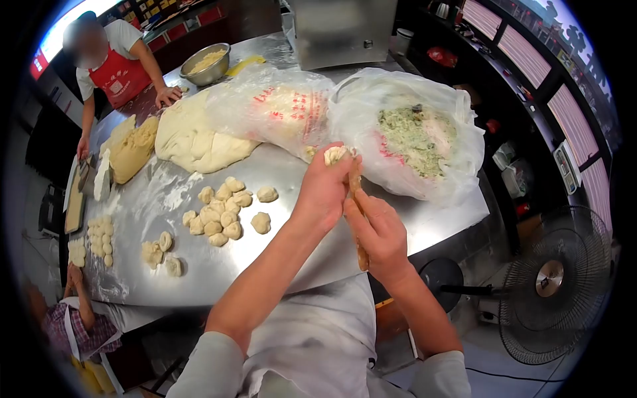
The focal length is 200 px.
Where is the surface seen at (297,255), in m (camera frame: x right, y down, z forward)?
(-0.023, 0.085, 0.269)

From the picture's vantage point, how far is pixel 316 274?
1.486ft

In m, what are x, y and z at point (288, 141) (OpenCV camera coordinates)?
(-0.068, -0.135, 0.509)

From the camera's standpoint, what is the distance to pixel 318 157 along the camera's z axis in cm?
32.2

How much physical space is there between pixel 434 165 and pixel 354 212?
0.938 ft

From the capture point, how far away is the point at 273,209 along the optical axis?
0.508 meters

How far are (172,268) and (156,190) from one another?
284 millimetres

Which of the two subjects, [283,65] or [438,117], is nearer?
[438,117]

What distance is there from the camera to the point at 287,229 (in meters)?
0.266

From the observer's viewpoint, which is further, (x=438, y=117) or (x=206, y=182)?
(x=206, y=182)

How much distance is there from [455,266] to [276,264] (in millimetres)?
1553

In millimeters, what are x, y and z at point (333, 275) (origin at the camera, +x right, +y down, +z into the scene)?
(44, 191, 451)

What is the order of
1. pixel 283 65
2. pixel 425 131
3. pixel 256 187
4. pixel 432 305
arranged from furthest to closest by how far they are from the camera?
pixel 283 65, pixel 256 187, pixel 425 131, pixel 432 305

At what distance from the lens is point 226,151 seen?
1.733 feet

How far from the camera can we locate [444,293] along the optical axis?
1092 millimetres

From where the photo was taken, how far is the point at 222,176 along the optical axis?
1.790ft

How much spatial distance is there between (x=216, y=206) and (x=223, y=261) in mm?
141

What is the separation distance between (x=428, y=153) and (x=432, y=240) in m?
0.224

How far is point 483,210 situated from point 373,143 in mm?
441

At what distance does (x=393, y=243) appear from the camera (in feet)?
0.853

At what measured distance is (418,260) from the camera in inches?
48.63

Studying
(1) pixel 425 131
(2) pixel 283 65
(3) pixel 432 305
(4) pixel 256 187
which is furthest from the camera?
(2) pixel 283 65
